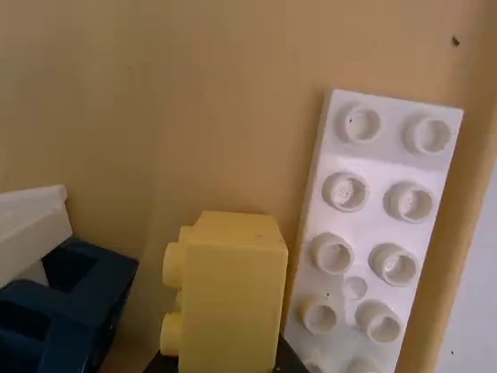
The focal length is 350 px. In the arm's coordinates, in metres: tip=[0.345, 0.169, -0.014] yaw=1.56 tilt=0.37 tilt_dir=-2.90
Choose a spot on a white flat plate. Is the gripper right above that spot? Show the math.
White flat plate: pixel (376, 243)
Spot straight below the gripper: (223, 347)
Offset right in the picture ~ 0.040 m
Offset up in the picture ~ 0.028 m
Picture right, in the arm's axes = (cos(yaw), sin(yaw)) = (cos(1.56), sin(1.56)) = (0.011, 1.000)
Picture up, in the arm's axes = (-sin(yaw), cos(yaw)) = (-1.000, 0.011)
Move = offset right * picture right + offset up * picture up = 0.040 * (0.011, 1.000) + 0.028 * (-1.000, 0.011) = (-0.028, 0.040) m
Goal = tip + move = (0.345, 0.169) + (-0.028, 0.040) = (0.317, 0.209) m
Length of the move = sqrt((-0.028)**2 + 0.040**2) = 0.049 m
Lined up (within 0.02 m)? 0.049 >= 0.02, so no
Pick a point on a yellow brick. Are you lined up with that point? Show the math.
Yellow brick: pixel (232, 315)
Spot straight below the gripper: (223, 347)
Offset right in the picture ~ 0.004 m
Offset up in the picture ~ 0.017 m
Picture right, in the arm's axes = (cos(yaw), sin(yaw)) = (cos(1.56), sin(1.56)) = (0.011, 1.000)
Picture up, in the arm's axes = (-sin(yaw), cos(yaw)) = (-1.000, 0.011)
Move = offset right * picture right + offset up * picture up = 0.004 * (0.011, 1.000) + 0.017 * (-1.000, 0.011) = (-0.017, 0.004) m
Goal = tip + move = (0.345, 0.169) + (-0.017, 0.004) = (0.328, 0.173) m
Length of the move = sqrt((-0.017)**2 + 0.004**2) = 0.017 m
Lined up (within 0.02 m)? 0.017 < 0.02, so yes
